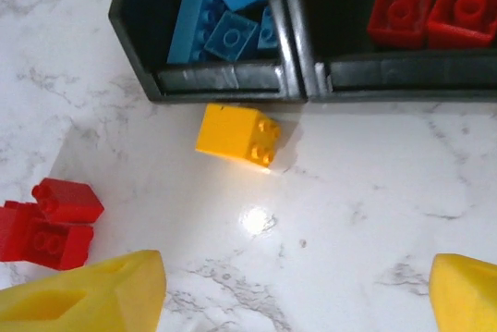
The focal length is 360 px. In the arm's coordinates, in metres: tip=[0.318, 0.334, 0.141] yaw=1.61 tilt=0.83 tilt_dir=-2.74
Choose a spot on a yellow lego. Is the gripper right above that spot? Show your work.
Yellow lego: at (238, 136)
Where the gripper would land: (381, 264)
Offset right in the image ≈ -0.075 m
Offset up in the image ≈ 0.074 m
Image right, in the arm's axes = (cos(yaw), sin(yaw)) = (cos(1.61), sin(1.61)) = (-0.039, 0.999)
Image up, in the arm's axes = (-sin(yaw), cos(yaw)) = (-0.999, -0.039)
Move = offset right · image right + offset up · image up = -0.075 · (-0.039, 0.999) + 0.074 · (-0.999, -0.039) = (-0.071, -0.078) m
Goal = tip + move = (0.318, 0.334) + (-0.071, -0.078) = (0.247, 0.256) m
Distance to move = √((-0.071)² + (-0.078)²) = 0.105 m
Lined up (within 0.02 m)? 0.105 ≥ 0.02, so no
